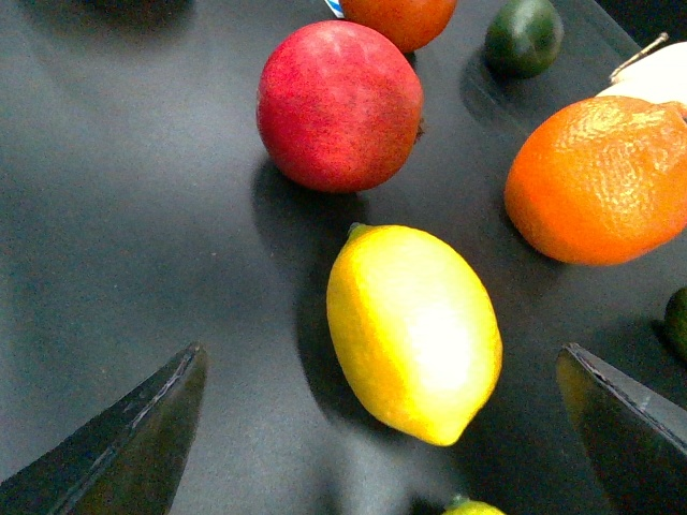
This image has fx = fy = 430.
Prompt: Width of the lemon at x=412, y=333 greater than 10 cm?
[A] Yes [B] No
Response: [B] No

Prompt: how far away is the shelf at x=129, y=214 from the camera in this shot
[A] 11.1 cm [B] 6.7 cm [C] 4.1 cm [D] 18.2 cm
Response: [D] 18.2 cm

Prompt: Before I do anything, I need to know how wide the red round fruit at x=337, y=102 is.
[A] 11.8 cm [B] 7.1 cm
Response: [B] 7.1 cm

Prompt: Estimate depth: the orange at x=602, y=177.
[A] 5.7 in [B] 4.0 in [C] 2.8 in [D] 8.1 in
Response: [D] 8.1 in

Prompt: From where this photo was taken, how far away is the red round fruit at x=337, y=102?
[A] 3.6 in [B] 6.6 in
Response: [B] 6.6 in

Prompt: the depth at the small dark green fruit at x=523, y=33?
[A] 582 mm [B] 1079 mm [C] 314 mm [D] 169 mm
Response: [C] 314 mm

